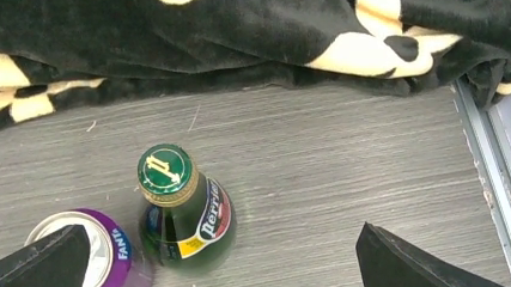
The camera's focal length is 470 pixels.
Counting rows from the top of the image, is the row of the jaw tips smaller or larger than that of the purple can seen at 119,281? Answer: The row number is smaller for the jaw tips.
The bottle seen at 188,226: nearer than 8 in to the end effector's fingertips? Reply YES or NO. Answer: YES
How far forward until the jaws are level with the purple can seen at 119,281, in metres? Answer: The approach depth from the fingertips to the purple can seen at 119,281 is about 0.052 m.
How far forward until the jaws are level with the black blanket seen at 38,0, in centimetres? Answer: Along the tool axis, the black blanket seen at 38,0 sits beyond the tool tip by 22.7 cm.
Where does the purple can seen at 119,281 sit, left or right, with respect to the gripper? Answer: The side of the gripper that the purple can seen at 119,281 is on is the left.
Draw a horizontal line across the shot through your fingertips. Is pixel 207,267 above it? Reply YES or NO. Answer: NO.
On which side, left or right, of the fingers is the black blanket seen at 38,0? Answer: With respect to the fingers, the black blanket seen at 38,0 is located on the left.
